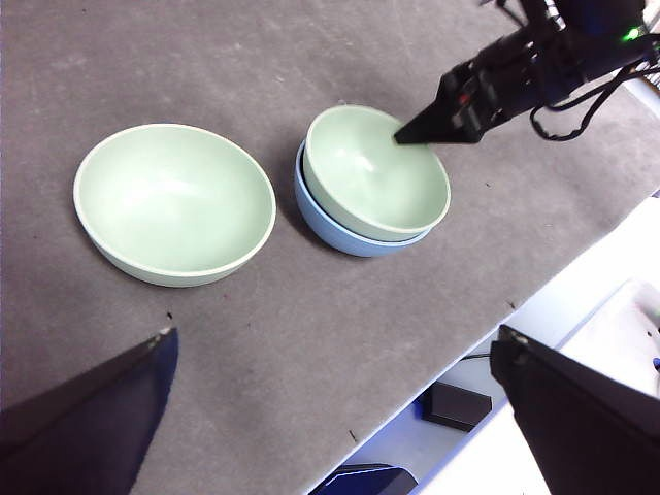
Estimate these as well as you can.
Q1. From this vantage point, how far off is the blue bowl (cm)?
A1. 38.1

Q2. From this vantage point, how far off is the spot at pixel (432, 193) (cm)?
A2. 43.7

